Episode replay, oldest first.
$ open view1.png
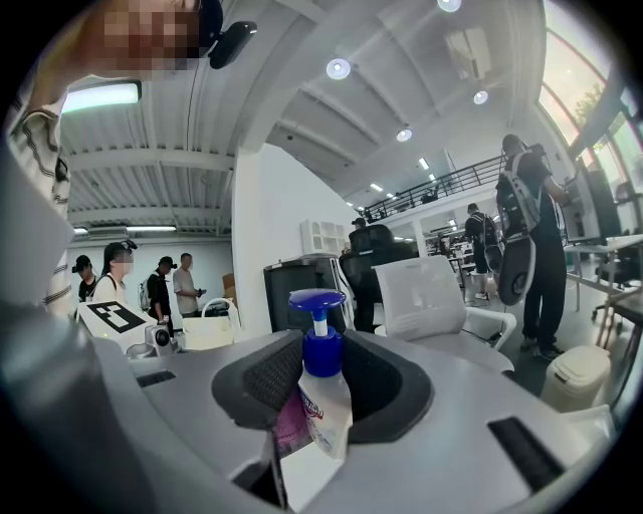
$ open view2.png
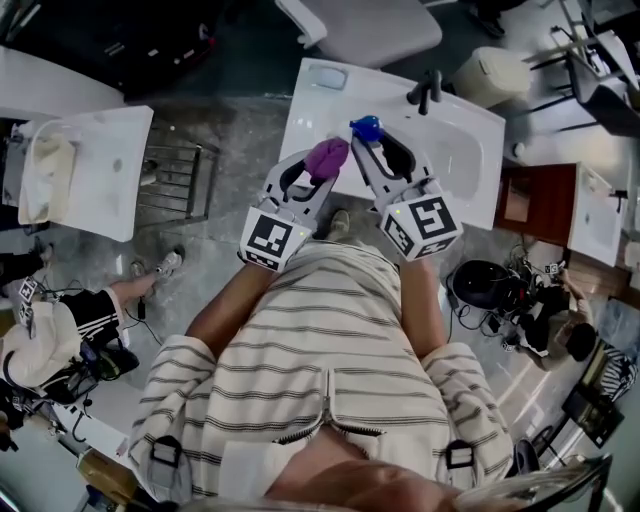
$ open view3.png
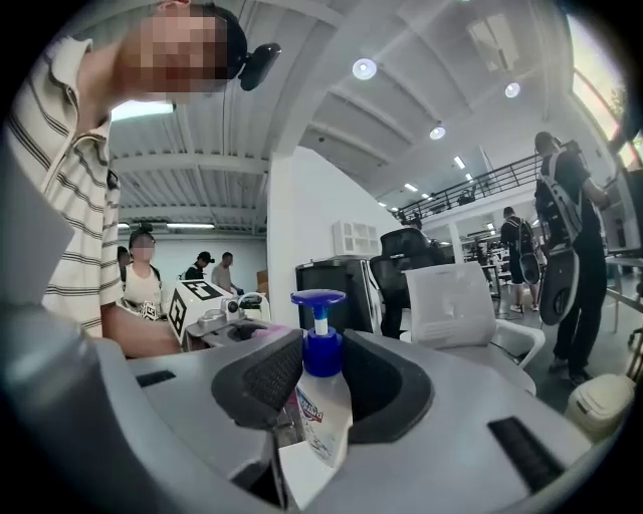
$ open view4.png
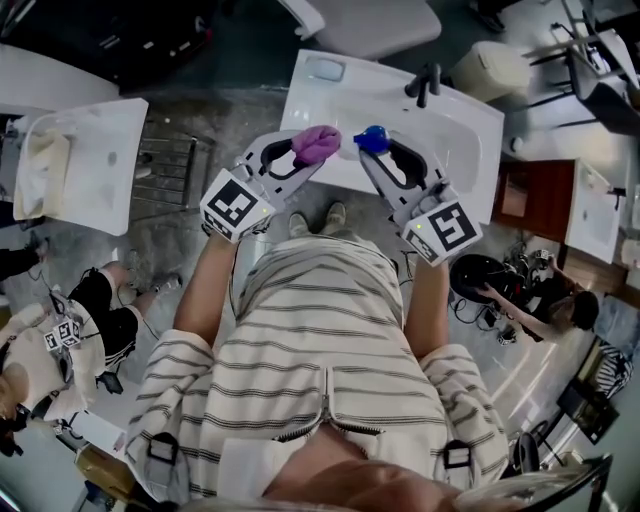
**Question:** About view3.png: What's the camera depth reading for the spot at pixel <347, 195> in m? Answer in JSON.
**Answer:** {"result_m": 3.12}

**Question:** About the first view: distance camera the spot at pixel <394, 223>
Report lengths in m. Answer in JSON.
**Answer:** {"result_m": 5.38}

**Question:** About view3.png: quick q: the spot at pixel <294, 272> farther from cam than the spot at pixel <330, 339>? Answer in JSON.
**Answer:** {"result": true}

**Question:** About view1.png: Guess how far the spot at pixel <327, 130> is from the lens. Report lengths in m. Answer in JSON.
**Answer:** {"result_m": 4.53}

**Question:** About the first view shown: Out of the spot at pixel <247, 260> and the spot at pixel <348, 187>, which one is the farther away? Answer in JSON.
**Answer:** {"result": "spot at pixel <348, 187>"}

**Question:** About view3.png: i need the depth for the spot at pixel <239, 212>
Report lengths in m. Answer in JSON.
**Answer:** {"result_m": 3.25}

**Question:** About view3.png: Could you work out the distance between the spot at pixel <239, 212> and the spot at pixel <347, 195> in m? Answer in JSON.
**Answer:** {"result_m": 2.49}

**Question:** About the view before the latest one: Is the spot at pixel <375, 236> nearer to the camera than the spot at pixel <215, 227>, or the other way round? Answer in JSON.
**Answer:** {"result": "spot at pixel <375, 236>"}

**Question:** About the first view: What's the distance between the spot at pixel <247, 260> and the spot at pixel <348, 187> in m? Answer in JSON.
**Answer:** {"result_m": 6.64}

